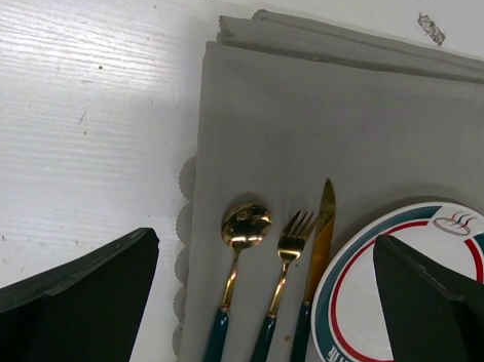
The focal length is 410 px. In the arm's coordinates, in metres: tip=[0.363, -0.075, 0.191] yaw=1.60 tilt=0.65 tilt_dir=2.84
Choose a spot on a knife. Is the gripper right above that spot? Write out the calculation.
Knife: pixel (328, 201)
Spot straight below the gripper: (220, 158)
Offset right in the image ≈ 0.090 m
Offset up in the image ≈ -0.042 m
Image right, in the arm's axes = (cos(yaw), sin(yaw)) = (cos(1.60), sin(1.60)) = (-0.029, 1.000)
Image up, in the arm's axes = (-sin(yaw), cos(yaw)) = (-1.000, -0.029)
Move = offset right · image right + offset up · image up = 0.090 · (-0.029, 1.000) + (-0.042) · (-1.000, -0.029) = (0.039, 0.091) m
Goal = tip + move = (0.363, -0.075) + (0.039, 0.091) = (0.402, 0.016) m
Distance to move = √(0.039² + 0.091²) = 0.099 m
Lined up (within 0.02 m)? 0.099 ≥ 0.02, so no
